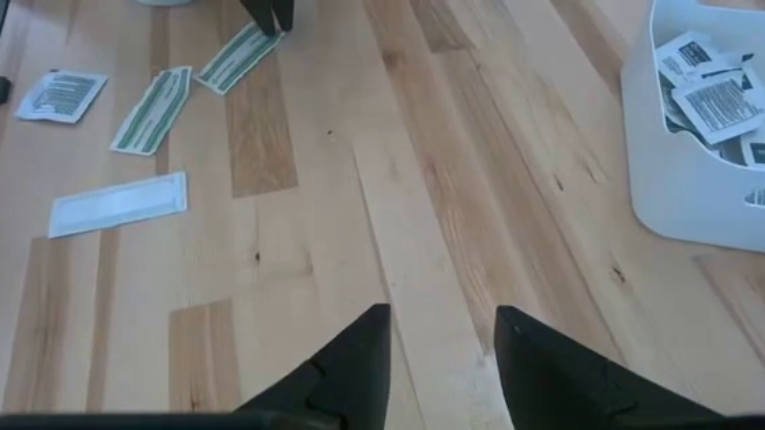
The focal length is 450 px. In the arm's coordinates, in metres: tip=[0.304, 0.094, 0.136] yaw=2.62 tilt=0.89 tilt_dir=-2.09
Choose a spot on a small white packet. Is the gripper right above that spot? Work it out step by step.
Small white packet: pixel (61, 95)
Where the gripper would land: (428, 420)
Error right in the picture ≈ -0.290 m
Error up in the picture ≈ 0.243 m
Picture right, in the arm's axes = (cos(yaw), sin(yaw)) = (cos(2.62), sin(2.62)) = (-0.867, 0.498)
Picture up, in the arm's axes = (-sin(yaw), cos(yaw)) = (-0.498, -0.867)
Move = error right * picture right + error up * picture up = -0.290 * (-0.867, 0.498) + 0.243 * (-0.498, -0.867) = (0.130, -0.355) m
Goal = tip + move = (0.304, 0.094) + (0.130, -0.355) = (0.434, -0.261) m
Distance to move = sqrt(0.130^2 + (-0.355)^2) = 0.378 m
Lined up (within 0.02 m)? 0.378 >= 0.02, so no
